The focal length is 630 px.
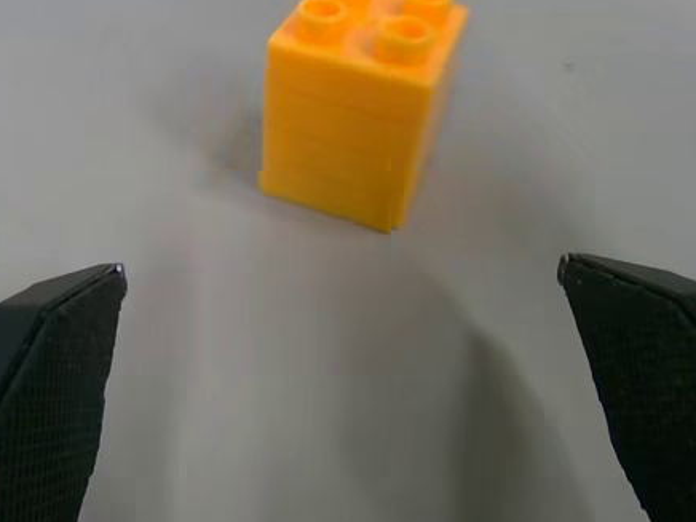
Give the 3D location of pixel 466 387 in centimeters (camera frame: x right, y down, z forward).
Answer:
(2.1, 2.2, 11.4)

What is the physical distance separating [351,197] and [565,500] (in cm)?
7.0

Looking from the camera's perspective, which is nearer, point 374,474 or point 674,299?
point 674,299

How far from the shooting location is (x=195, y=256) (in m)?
0.129

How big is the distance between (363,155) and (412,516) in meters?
0.067

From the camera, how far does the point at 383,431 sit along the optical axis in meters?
0.107

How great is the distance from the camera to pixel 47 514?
0.066 m

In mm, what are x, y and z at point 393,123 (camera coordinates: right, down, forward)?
(8, -26, 120)

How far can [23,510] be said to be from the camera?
0.061m

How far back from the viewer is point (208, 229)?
135mm

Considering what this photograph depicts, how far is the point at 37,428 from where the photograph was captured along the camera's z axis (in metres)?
0.064

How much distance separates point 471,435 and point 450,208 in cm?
5.7

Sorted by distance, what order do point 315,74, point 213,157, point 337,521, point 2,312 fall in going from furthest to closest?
point 213,157 → point 315,74 → point 337,521 → point 2,312

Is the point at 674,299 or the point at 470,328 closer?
the point at 674,299

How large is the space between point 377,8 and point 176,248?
0.064m

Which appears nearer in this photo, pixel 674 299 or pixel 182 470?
pixel 674 299

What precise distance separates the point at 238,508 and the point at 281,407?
0.061ft

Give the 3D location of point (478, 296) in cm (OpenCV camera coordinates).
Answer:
(2.6, 0.7, 13.0)

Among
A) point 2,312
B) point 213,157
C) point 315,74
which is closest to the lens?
point 2,312

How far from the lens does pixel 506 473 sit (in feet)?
0.339

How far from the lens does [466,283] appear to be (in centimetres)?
13.2

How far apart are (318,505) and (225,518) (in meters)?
0.014

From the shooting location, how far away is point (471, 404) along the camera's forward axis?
0.112 m
